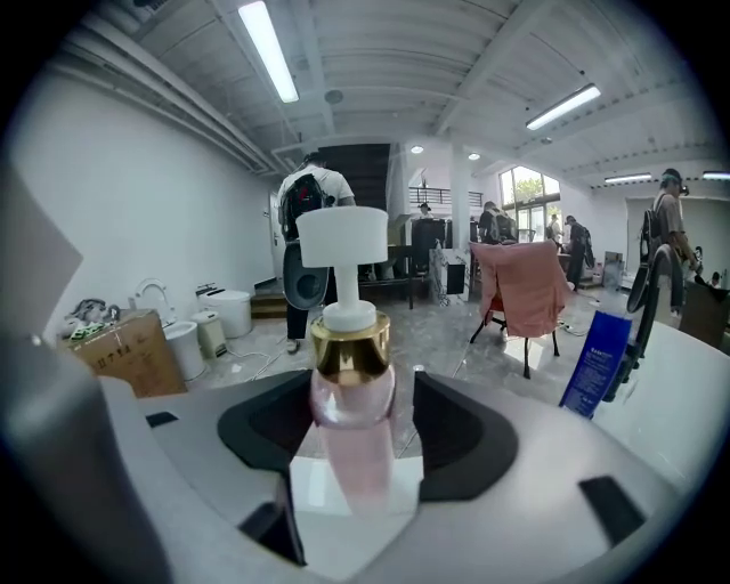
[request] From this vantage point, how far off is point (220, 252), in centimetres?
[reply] 209.5 cm
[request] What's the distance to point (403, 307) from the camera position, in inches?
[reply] 92.8 in
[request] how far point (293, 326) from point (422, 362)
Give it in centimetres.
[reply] 107.3 cm
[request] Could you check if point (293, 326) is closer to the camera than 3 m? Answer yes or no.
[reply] yes
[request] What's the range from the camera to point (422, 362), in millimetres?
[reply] 1200 mm
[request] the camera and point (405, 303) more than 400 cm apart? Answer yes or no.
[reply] no
